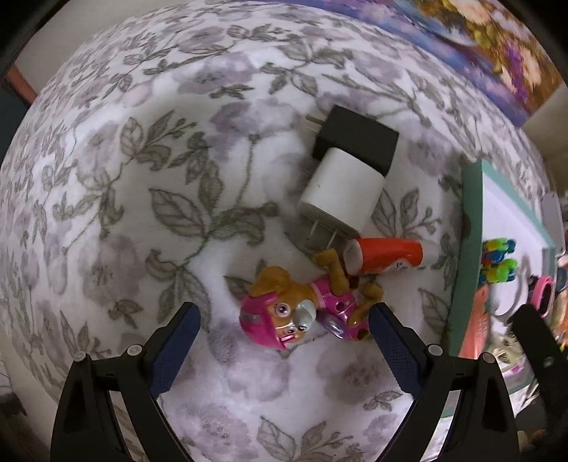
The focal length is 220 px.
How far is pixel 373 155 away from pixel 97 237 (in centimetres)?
21.1

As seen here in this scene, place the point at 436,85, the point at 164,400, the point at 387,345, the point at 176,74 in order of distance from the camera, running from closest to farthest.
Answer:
the point at 387,345 → the point at 164,400 → the point at 176,74 → the point at 436,85

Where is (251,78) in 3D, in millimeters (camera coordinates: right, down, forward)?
(-28, -149, 153)

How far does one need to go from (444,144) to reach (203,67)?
242 mm

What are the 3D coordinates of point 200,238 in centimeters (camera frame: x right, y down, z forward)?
(-5.4, -0.4, 13.4)

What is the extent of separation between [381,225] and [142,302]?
0.577 ft

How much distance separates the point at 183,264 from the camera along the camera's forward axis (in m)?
0.131

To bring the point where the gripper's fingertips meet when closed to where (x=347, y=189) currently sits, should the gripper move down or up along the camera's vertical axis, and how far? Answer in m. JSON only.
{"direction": "up", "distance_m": 0.066}

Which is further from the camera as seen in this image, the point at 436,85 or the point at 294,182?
the point at 436,85

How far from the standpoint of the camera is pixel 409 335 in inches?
3.03

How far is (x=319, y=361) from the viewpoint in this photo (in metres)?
0.128

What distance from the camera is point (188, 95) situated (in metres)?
0.148

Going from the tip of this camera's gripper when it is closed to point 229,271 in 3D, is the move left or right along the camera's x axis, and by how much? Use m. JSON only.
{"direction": "left", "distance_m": 0.033}

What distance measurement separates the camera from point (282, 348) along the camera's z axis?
3.95 inches

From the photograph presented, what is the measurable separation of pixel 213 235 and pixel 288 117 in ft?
0.344

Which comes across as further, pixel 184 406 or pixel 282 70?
pixel 282 70

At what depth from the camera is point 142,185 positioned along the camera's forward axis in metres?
0.136

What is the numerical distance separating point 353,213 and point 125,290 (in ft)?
0.531

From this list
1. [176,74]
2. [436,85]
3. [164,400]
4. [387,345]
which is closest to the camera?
[387,345]

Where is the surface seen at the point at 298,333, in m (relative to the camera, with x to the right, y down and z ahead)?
(0.007, 0.044, 0.102)

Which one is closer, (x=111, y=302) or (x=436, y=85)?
(x=111, y=302)

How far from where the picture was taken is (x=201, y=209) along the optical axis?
13.6 cm

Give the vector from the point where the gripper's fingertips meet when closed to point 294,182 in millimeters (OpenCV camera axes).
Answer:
(8, -76, 12)

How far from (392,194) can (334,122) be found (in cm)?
6.8

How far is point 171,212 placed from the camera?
5.30 inches

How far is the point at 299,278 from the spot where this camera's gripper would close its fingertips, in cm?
1.8

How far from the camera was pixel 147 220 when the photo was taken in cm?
13.3
